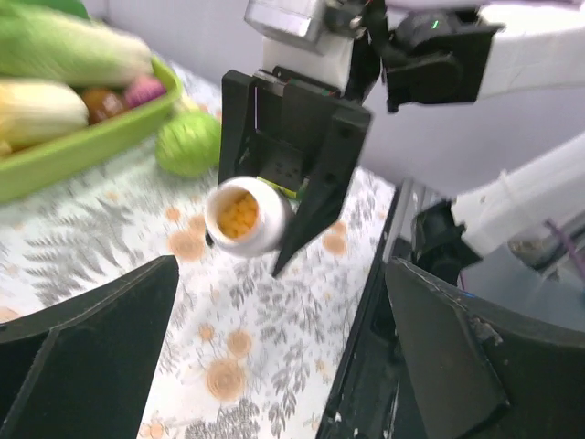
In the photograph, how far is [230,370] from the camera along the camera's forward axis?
1.228ft

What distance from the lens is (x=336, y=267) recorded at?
1.701 feet

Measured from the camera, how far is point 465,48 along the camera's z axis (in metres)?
0.255

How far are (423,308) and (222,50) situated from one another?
0.736 m

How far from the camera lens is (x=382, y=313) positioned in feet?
1.588

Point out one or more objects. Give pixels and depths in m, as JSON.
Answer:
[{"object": "green tray", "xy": [92, 141], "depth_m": 0.429}]

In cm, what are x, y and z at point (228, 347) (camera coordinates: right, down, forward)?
(-6.2, 13.5, 39.1)

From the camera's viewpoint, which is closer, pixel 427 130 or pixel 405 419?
pixel 405 419

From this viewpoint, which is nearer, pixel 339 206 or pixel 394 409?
pixel 339 206

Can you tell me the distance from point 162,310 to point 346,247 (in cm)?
44.3

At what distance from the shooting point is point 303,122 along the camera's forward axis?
0.244m

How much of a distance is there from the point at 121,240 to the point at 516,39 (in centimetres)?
43.3

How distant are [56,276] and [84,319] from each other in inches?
14.02

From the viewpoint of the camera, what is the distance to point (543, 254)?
67.8cm

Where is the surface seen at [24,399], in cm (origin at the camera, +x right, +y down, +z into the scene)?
(-4.7, 3.2, 6.4)

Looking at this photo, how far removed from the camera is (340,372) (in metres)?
0.415

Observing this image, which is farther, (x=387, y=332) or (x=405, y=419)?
(x=387, y=332)

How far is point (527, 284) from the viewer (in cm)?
64.7
